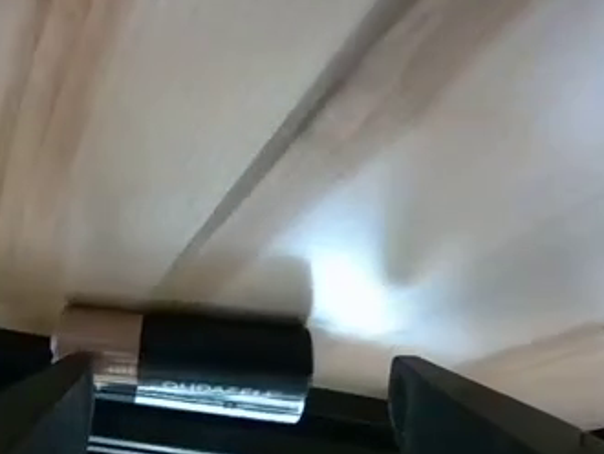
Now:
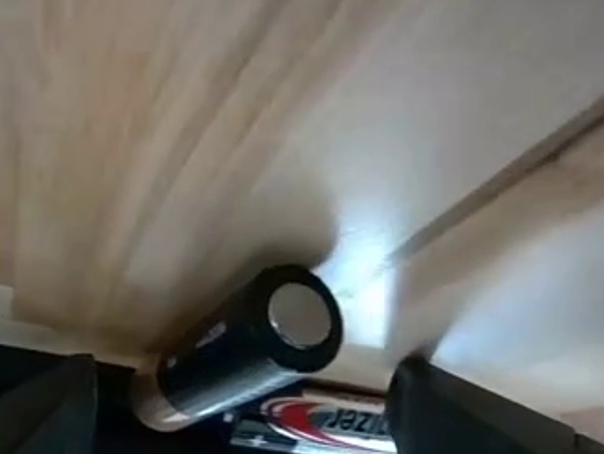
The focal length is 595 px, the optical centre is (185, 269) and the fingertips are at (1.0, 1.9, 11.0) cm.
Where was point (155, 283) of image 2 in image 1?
[23, 244]
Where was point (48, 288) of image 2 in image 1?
out of view
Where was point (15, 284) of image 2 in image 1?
out of view
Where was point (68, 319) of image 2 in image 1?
out of view
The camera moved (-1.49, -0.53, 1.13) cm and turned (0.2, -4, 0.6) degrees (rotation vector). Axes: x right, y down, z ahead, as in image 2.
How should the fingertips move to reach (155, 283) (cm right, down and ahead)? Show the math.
Same point in image 1: (23, 244)
Lens distortion: small
Without the rotation = (23, 244) rotated by (-0.2, 4, -0.6) degrees = (67, 248)
Shift in x = 67 - 155 = -88 px
Pixels from centre = 67 - 185 = -118 px
Depth = (focal length · move right - pixels from centre · move ahead) / shift = (595 · (-1.49) - (-118) · 1.13) / (-88) = (-886.55 - (-133.34)) / (-88) = -753.21 / (-88) = 8.6 cm
Right of the camera = (x - centre x) · depth / focal length = (155 - 185) · 8.6 / 595 = -0.4 cm
Down from the camera = (y - centre y) · depth / focal length = (283 - 269) · 8.6 / 595 = 0.2 cm
From the fingertips = (right, down, depth) - fingertips = (-0.4, 0.2, 8.6) - (1.0, 1.9, 11.0) = (-1.4, -1.7, -2.4) cm
Is that point where the fingertips would close? no
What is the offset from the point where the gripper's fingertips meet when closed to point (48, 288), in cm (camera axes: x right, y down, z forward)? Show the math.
Same point in image 1: out of view, so can't triangulate
Depth ≈ 9.1 cm
Right of the camera = (x - centre x) · depth / focal length = (48 - 185) · 9.1 / 595 = -2.1 cm
Down from the camera = (y - centre y) · depth / focal length = (288 - 269) · 9.1 / 595 = 0.3 cm
From the fingertips = (right, down, depth) - fingertips = (-2.1, 0.3, 9.1) - (1.0, 1.9, 11.0) = (-3.1, -1.6, -1.9) cm
Is that point where the fingertips would close? no
